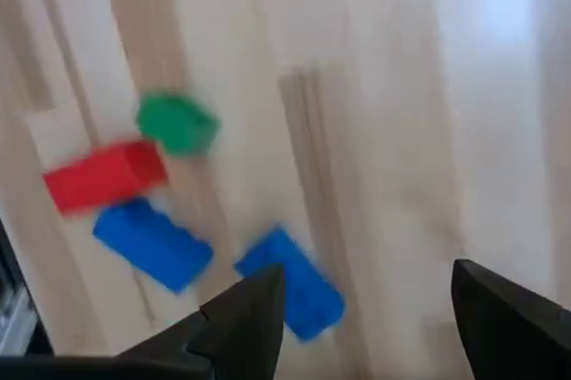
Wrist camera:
**Question:** Suppose the picture is shown in a mirror. Does the green brick seen at (176, 121) then appear on the left?
**Answer:** no

**Question:** Would the green brick seen at (176, 121) get closer to the centre if the camera's view shifted left?
**Answer:** yes

